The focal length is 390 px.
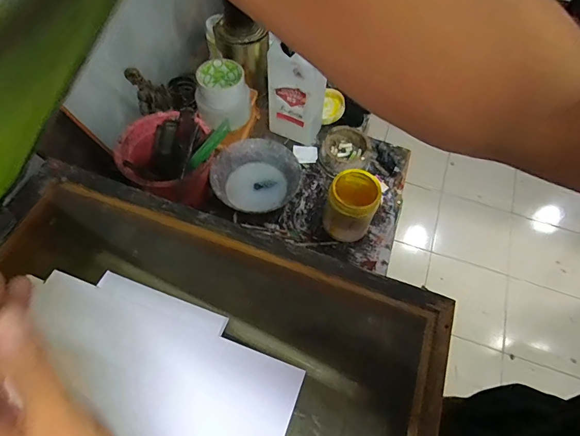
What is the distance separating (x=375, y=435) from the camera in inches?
19.47

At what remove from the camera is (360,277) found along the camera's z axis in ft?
1.652

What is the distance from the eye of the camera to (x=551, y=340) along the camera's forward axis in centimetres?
144.2

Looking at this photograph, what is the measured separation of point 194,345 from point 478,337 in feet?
4.406

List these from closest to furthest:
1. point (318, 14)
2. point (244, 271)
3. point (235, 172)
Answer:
point (318, 14), point (244, 271), point (235, 172)

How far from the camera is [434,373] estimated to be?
451mm

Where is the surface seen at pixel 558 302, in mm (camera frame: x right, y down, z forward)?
(984, 311, 1436)

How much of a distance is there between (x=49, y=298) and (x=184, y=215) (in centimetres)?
18.3

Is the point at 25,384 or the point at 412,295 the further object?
the point at 412,295

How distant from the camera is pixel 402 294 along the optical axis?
0.496m

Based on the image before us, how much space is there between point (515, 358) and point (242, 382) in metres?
1.281

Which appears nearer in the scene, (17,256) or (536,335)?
(17,256)

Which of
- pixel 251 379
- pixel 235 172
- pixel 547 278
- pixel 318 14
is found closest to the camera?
pixel 318 14

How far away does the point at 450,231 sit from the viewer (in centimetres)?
149.6

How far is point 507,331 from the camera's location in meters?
1.470

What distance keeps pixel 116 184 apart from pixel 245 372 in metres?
0.309

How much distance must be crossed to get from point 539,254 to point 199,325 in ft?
4.578

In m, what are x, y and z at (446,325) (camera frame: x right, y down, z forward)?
(0.191, 0.131, 0.478)

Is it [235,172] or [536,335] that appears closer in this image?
[235,172]

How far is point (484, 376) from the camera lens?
1343 mm

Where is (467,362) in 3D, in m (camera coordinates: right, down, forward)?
(0.620, 0.502, 1.366)

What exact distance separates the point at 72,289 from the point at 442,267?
4.353ft

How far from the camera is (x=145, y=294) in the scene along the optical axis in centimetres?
47.5
